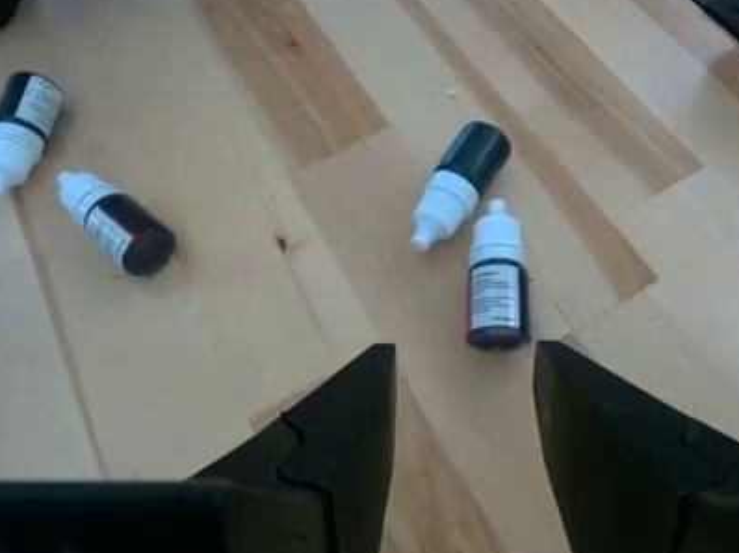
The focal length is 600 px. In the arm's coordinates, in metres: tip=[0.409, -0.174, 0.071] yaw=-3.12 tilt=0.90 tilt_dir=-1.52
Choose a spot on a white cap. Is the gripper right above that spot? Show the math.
White cap: at (450, 197)
Spot straight below the gripper: (460, 465)
Offset right in the picture ≈ 0.000 m
Offset up in the picture ≈ 0.079 m
Picture right, in the arm's axes = (cos(yaw), sin(yaw)) = (cos(-3.12), sin(-3.12)) = (-1.000, -0.022)
Picture up, in the arm's axes = (-sin(yaw), cos(yaw)) = (0.022, -1.000)
Move = offset right * picture right + offset up * picture up = 0.000 * (-1.000, -0.022) + 0.079 * (0.022, -1.000) = (0.002, -0.079) m
Goal = tip + move = (0.409, -0.174) + (0.002, -0.079) = (0.411, -0.253) m
Distance to move = sqrt(0.002^2 + (-0.079)^2) = 0.079 m
Lined up (within 0.02 m)? 0.079 >= 0.02, so no
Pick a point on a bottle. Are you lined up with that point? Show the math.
Bottle: at (123, 227)
Spot straight below the gripper: (460, 465)
Offset right in the picture ≈ -0.103 m
Offset up in the picture ≈ 0.068 m
Picture right, in the arm's axes = (cos(yaw), sin(yaw)) = (cos(-3.12), sin(-3.12)) = (-1.000, -0.022)
Picture up, in the arm's axes = (-sin(yaw), cos(yaw)) = (0.022, -1.000)
Move = offset right * picture right + offset up * picture up = -0.103 * (-1.000, -0.022) + 0.068 * (0.022, -1.000) = (0.104, -0.066) m
Goal = tip + move = (0.409, -0.174) + (0.104, -0.066) = (0.513, -0.240) m
Distance to move = sqrt(0.104^2 + (-0.066)^2) = 0.123 m
Lined up (within 0.02 m)? 0.123 >= 0.02, so no
